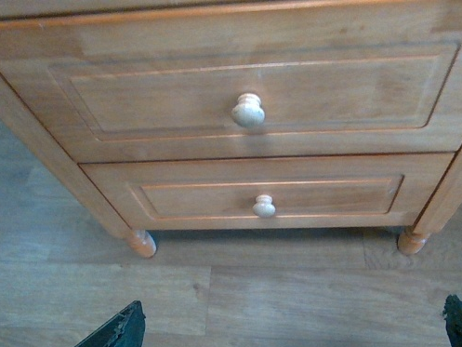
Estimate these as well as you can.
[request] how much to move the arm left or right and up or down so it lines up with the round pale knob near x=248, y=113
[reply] left by 1.6 cm / up by 0.5 cm
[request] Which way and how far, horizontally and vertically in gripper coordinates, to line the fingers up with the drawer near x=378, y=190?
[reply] right by 12.1 cm / down by 9.5 cm
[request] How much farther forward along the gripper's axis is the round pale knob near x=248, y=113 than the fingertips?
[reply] ~20.8 cm
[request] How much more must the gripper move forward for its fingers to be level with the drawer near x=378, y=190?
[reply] ~29.1 cm
